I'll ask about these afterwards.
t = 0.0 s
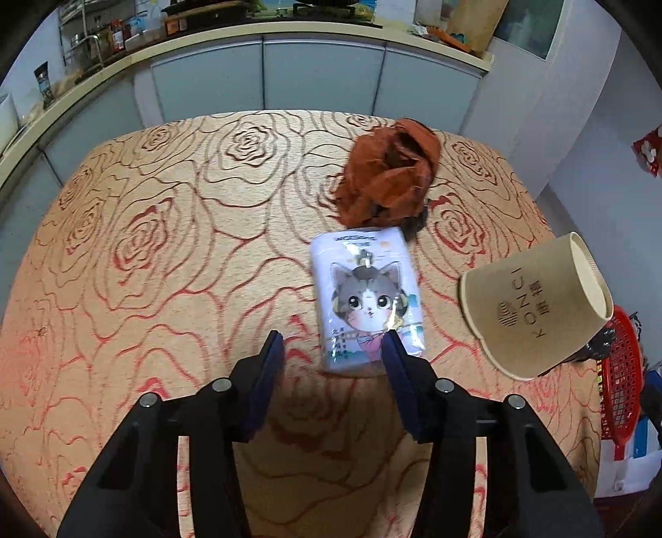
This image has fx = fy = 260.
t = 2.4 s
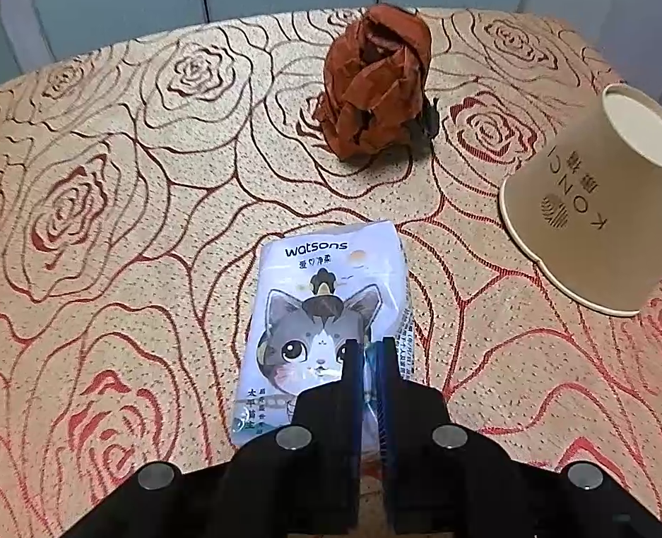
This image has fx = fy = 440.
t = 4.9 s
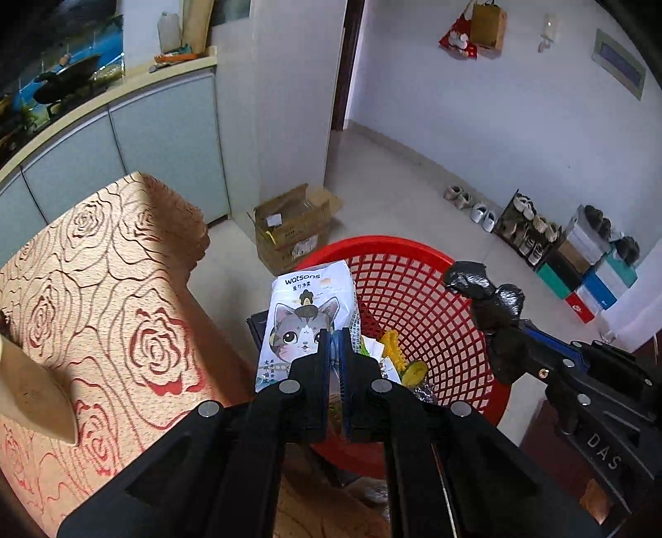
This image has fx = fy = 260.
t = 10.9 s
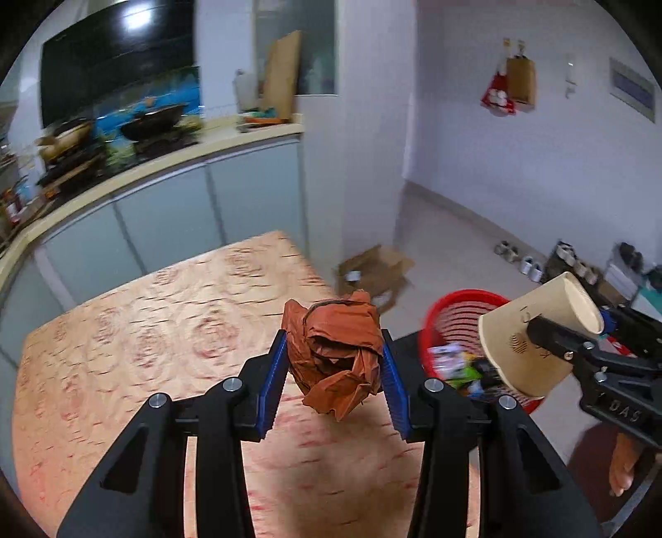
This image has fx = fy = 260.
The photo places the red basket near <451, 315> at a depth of 0.354 meters.
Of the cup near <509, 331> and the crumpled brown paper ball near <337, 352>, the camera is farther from the cup.
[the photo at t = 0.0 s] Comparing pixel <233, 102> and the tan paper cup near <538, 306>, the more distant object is pixel <233, 102>.
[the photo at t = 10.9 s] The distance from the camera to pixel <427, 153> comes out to 1.919 meters.
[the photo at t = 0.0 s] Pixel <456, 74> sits 0.583 meters from the camera.
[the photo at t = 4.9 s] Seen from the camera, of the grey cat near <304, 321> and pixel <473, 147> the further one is pixel <473, 147>.
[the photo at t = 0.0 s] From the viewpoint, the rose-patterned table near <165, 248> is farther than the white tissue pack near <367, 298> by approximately 0.034 meters.
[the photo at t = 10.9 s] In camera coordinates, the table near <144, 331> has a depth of 0.277 meters.
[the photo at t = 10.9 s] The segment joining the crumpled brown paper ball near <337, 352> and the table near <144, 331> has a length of 0.320 meters.
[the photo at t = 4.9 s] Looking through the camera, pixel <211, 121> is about 0.734 meters away.
